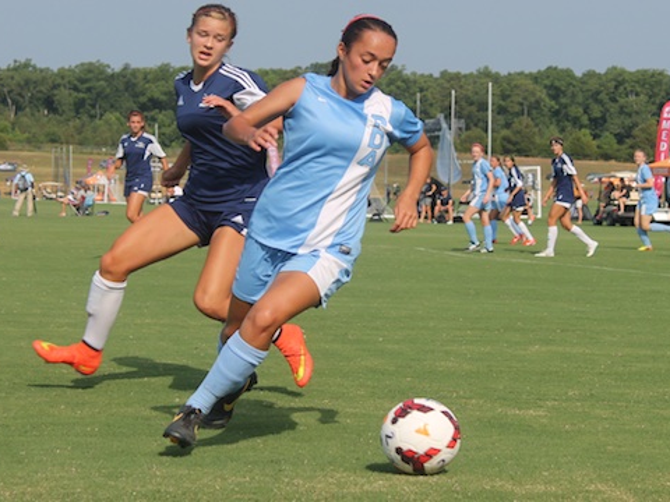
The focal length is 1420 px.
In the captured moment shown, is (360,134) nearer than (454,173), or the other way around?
(360,134)

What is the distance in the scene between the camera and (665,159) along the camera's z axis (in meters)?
59.5

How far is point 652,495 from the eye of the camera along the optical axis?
574 centimetres

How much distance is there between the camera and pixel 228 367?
6.65 m

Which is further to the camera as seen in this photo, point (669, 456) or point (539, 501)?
point (669, 456)

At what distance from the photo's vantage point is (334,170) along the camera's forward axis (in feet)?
22.3

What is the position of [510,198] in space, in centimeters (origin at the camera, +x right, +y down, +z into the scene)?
(394, -118, 3189)

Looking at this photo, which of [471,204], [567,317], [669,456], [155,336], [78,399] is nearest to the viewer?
[669,456]

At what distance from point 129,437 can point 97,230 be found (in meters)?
30.0

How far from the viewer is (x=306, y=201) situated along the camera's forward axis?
22.4 ft

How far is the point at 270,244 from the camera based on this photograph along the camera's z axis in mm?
6954

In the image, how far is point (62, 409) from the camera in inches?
313

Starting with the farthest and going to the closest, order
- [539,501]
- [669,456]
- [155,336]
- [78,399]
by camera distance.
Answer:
1. [155,336]
2. [78,399]
3. [669,456]
4. [539,501]

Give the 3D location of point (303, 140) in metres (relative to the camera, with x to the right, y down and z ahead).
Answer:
(-0.15, -0.53, 6.77)

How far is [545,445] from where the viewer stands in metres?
6.91

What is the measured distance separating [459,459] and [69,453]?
5.92ft

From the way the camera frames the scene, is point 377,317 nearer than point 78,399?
No

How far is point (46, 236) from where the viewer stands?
1274 inches

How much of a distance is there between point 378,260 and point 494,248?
19.7 ft

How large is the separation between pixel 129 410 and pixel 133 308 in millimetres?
6655

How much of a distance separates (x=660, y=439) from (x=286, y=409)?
2152mm

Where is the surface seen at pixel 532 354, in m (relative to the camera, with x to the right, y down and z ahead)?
(1.51, 0.79, 10.83)

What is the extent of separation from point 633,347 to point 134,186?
1089 cm
